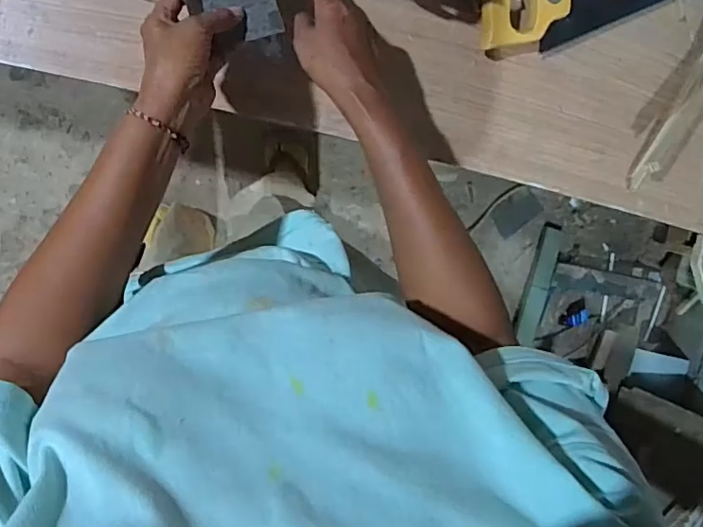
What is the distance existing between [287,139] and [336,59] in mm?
838

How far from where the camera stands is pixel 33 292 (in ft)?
1.04

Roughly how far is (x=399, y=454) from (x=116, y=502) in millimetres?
125

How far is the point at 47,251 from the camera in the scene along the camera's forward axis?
325mm

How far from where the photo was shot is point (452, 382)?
0.964 ft

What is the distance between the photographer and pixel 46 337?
0.32m

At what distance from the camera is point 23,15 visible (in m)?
0.44

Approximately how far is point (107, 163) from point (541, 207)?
134.3 cm

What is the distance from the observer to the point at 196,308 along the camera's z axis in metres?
0.35

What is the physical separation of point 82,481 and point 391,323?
0.17 metres

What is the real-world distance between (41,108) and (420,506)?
1.22 metres

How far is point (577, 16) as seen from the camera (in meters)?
0.56

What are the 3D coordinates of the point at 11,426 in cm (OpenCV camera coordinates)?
(-15.7, 8.6, 24.0)

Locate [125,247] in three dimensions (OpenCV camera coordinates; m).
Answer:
(-0.144, -0.008, 0.354)

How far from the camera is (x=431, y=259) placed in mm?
407

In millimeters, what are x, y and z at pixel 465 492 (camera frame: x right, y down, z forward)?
(55, 101, 241)

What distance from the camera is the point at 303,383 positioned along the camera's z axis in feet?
0.94
